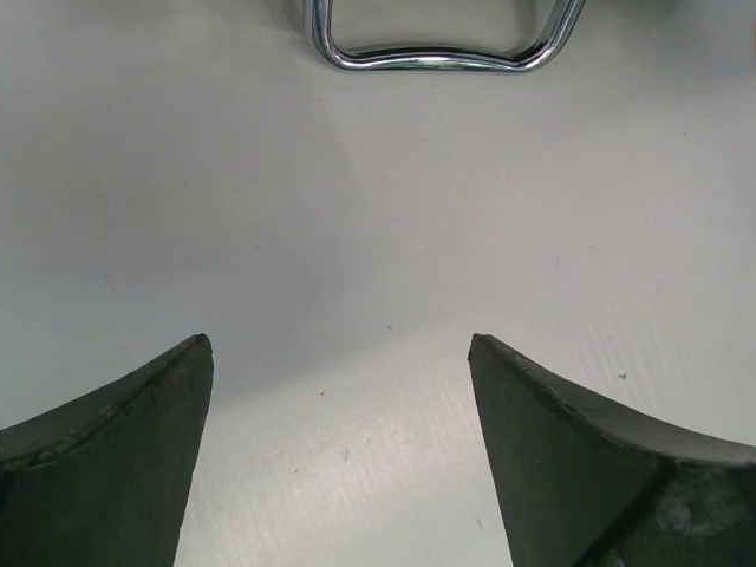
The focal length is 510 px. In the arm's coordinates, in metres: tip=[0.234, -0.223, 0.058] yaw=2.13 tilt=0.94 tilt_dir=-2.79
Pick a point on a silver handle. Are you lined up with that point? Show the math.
Silver handle: pixel (376, 58)
Going straight down, the gripper lands at: (307, 334)
Error right in the image ≈ 0.028 m
Error up in the image ≈ 0.111 m
Image right, in the arm's axes = (cos(yaw), sin(yaw)) = (cos(2.13), sin(2.13)) = (-0.531, 0.848)
Image up, in the arm's axes = (-sin(yaw), cos(yaw)) = (-0.848, -0.531)
Move = error right × image right + error up × image up = 0.028 × (-0.531, 0.848) + 0.111 × (-0.848, -0.531) = (-0.109, -0.035) m
New position = tip + move = (0.234, -0.223) + (-0.109, -0.035) = (0.125, -0.258) m
Length of the move = √((-0.109)² + (-0.035)²) = 0.114 m
Lined up (within 0.02 m)? 0.114 ≥ 0.02, so no
